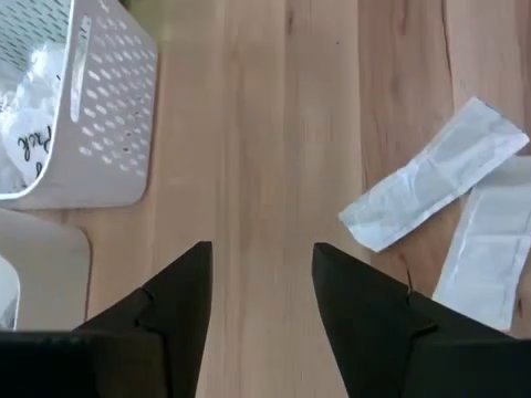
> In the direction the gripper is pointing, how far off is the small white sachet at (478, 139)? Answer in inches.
2.1 inches.
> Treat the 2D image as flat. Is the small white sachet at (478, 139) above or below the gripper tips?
Above.
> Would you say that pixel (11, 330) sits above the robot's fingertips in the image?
No.
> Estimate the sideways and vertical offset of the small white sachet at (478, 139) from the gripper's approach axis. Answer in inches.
3.7 inches to the right, 1.1 inches up.
